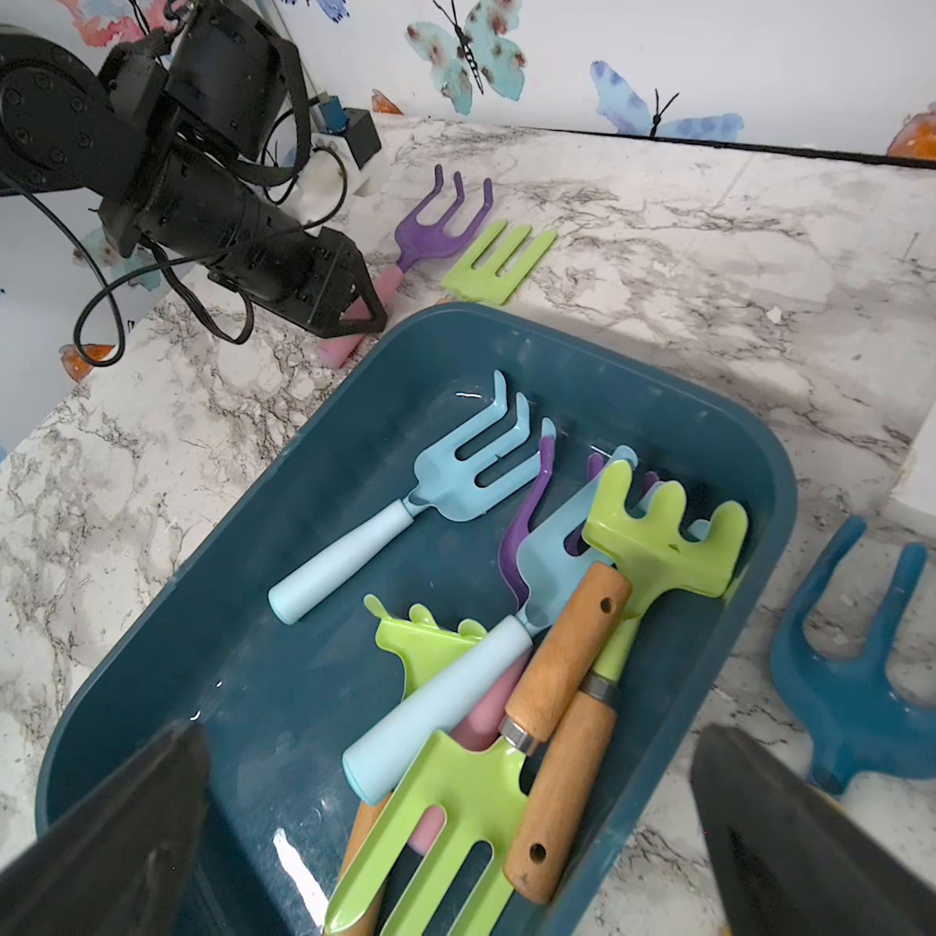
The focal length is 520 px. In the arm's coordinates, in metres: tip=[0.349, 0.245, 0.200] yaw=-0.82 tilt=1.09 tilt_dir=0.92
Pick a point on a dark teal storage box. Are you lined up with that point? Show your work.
Dark teal storage box: at (252, 689)
Spot straight below the gripper: (554, 814)
Gap right in the picture ≈ -0.181 m
Gap up in the picture ≈ 0.065 m
Picture right, in the arm's axes = (cos(yaw), sin(yaw)) = (cos(-0.82), sin(-0.82)) = (0.682, -0.731)
Picture up, in the arm's axes = (-sin(yaw), cos(yaw)) = (0.731, 0.682)
Move = gap right × picture right + gap up × picture up = -0.181 × (0.682, -0.731) + 0.065 × (0.731, 0.682) = (-0.076, 0.177) m
New position = tip + move = (0.349, 0.245) + (-0.076, 0.177) = (0.273, 0.422) m
Length of the move = √((-0.076)² + 0.177²) = 0.193 m
Lined up (within 0.02 m)? 0.193 ≥ 0.02, so no
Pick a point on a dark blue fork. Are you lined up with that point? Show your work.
Dark blue fork: at (883, 689)
Spot straight below the gripper: (554, 814)
Gap right in the picture ≈ 0.141 m
Gap up in the picture ≈ 0.042 m
Picture right, in the arm's axes = (cos(yaw), sin(yaw)) = (cos(-0.82), sin(-0.82)) = (0.682, -0.731)
Picture up, in the arm's axes = (-sin(yaw), cos(yaw)) = (0.731, 0.682)
Move = gap right × picture right + gap up × picture up = 0.141 × (0.682, -0.731) + 0.042 × (0.731, 0.682) = (0.127, -0.074) m
New position = tip + move = (0.349, 0.245) + (0.127, -0.074) = (0.476, 0.171) m
Length of the move = √(0.127² + (-0.074)²) = 0.147 m
Lined up (within 0.02 m)? 0.147 ≥ 0.02, so no
